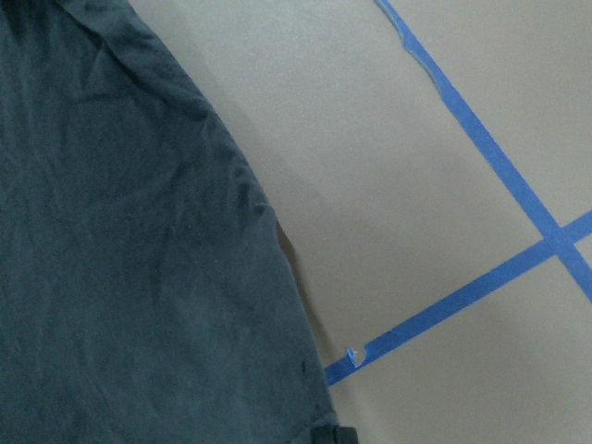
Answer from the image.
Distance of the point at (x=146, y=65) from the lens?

28.7 cm

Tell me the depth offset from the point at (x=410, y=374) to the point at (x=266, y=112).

3.9 cm

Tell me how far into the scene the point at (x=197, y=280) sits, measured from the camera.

26.8 cm

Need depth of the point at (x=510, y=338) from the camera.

22.6 cm

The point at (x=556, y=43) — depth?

24.0 cm

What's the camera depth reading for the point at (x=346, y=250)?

25.1 cm

